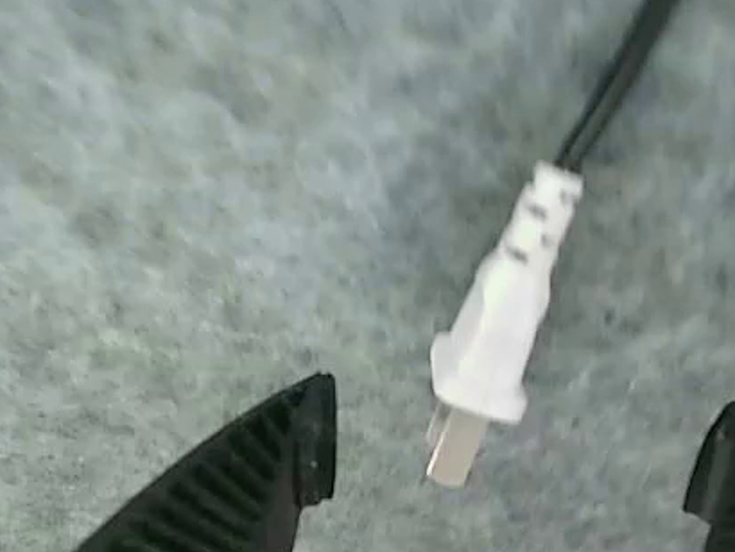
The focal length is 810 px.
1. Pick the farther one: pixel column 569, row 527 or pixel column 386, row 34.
pixel column 569, row 527
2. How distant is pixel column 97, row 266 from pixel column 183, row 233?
approximately 1.6 centimetres
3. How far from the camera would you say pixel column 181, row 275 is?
approximately 14.0 centimetres
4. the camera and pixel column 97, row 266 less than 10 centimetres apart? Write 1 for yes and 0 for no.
0
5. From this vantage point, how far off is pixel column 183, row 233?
approximately 13.7 centimetres
